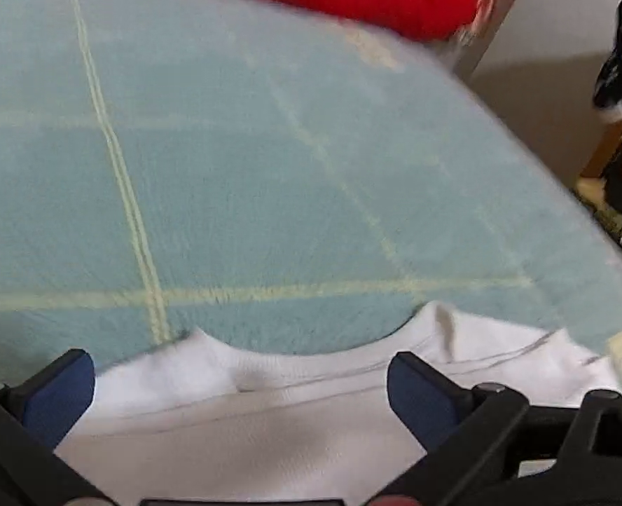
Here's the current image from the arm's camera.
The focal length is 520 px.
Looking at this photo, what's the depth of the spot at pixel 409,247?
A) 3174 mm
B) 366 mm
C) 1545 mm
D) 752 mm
B
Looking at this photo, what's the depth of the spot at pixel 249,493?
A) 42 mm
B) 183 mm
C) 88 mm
B
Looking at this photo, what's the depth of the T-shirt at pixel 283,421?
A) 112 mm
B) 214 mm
B
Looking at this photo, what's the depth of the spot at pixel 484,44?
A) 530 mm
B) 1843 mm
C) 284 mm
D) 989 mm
B
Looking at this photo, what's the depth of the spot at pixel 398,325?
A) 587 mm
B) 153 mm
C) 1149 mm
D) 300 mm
D
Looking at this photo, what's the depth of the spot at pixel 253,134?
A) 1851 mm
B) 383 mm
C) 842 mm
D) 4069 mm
B
